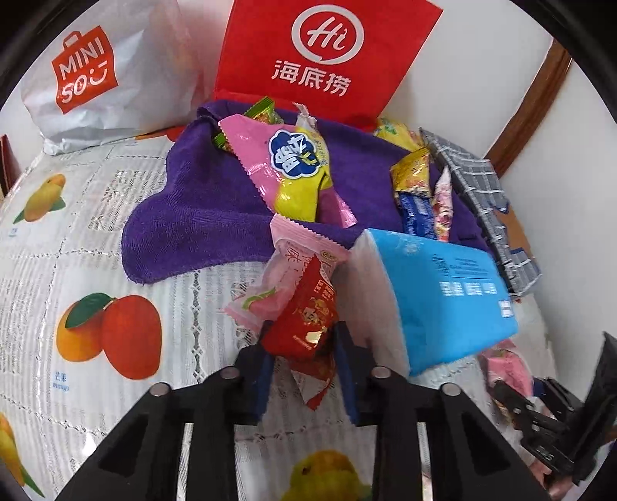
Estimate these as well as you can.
depth order the red snack packet at [299, 333] vs the pink jelly packet at [285, 160] - farther = the pink jelly packet
the red snack packet at [299, 333] grip opening = 2.3 cm
